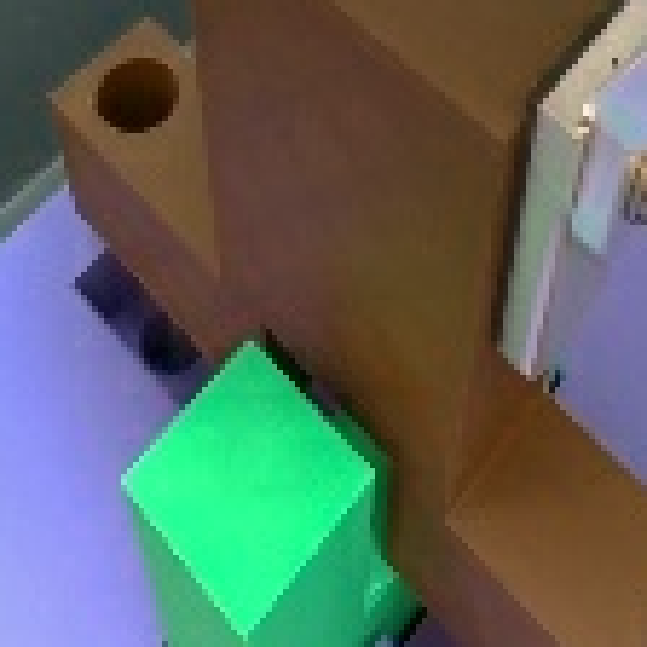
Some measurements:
depth reading for the surface at 77,609:
196mm
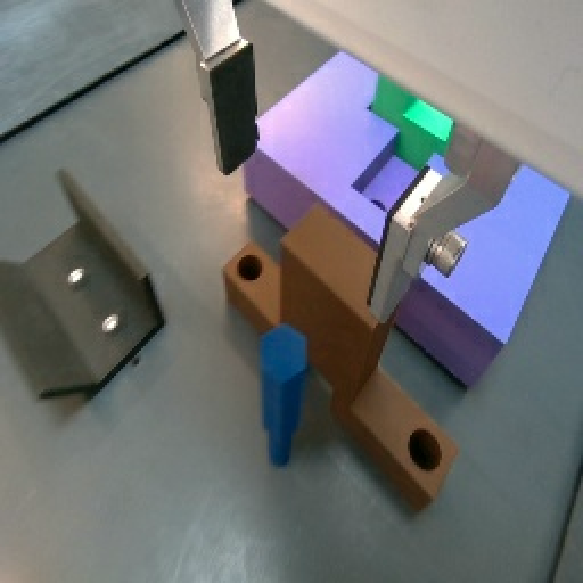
depth reading for the surface at 46,499:
221mm
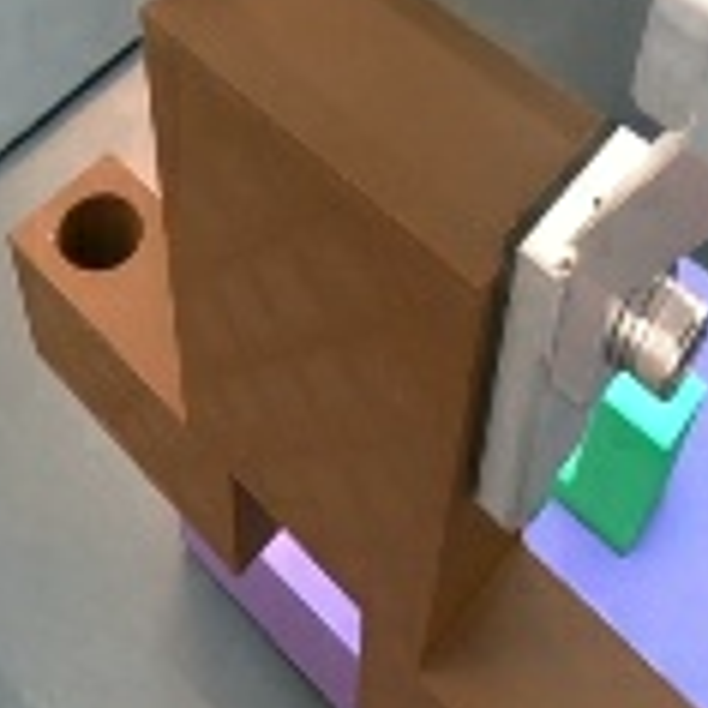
depth reading for the surface at 609,171:
115mm
